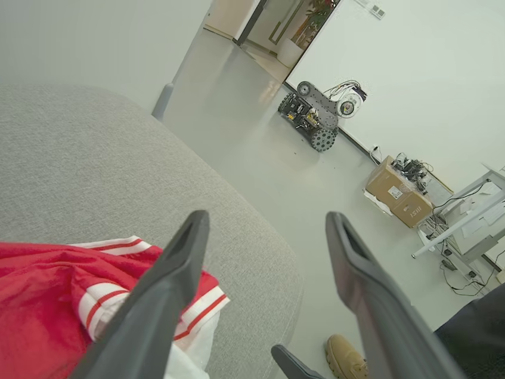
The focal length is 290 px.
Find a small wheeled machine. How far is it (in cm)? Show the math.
Pixel: (312, 109)
Edge pixels: (299, 131), (349, 80)
Span in pixels = sqrt((349 - 299)**2 + (131 - 80)**2) = 71 px
True span ~ 58.4 cm
Distance from the camera = focal length * true span / span in pixels = 290 * 58.4 / 71 = 238.5 cm
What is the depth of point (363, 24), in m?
3.249
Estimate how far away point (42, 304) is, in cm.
18.3
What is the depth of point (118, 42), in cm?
75.6
